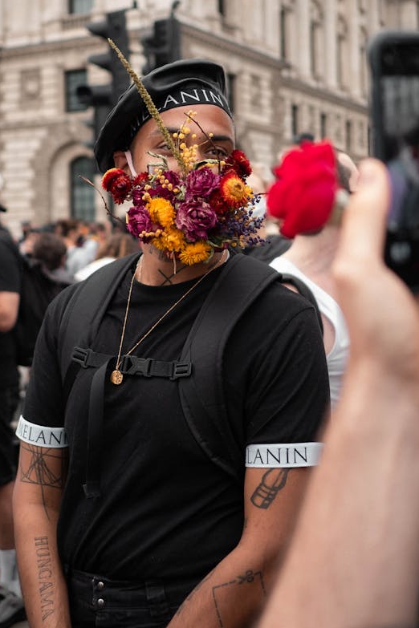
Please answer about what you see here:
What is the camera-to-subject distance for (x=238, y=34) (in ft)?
106

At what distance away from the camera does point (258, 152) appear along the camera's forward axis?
112ft

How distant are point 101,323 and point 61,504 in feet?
1.45

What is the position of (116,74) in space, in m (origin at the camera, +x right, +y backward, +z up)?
(-0.84, -7.65, 2.17)

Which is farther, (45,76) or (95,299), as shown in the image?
(45,76)

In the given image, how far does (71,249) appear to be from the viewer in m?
14.4

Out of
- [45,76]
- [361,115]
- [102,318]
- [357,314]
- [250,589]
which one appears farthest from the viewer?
[361,115]

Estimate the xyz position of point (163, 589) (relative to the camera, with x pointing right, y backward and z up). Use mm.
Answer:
(-98, -1821, -584)

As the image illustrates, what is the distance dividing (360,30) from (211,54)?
1745cm

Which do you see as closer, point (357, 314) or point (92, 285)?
point (357, 314)

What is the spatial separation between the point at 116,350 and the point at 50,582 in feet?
1.79

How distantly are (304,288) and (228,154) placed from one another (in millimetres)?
448

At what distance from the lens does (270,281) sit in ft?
6.36

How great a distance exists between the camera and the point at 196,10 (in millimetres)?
29771

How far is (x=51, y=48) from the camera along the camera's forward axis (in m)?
30.5

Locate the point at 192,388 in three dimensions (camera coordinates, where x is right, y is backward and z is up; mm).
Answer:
(-37, -1807, -158)

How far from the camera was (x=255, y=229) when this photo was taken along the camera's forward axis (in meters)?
2.02

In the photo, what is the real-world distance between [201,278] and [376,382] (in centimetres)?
131

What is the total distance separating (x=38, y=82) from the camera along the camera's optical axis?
31032mm

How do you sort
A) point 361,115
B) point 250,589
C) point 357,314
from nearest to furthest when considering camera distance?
point 357,314 → point 250,589 → point 361,115

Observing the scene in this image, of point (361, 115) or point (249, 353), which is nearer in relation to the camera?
point (249, 353)

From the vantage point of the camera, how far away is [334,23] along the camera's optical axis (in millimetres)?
41561

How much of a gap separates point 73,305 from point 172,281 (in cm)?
27
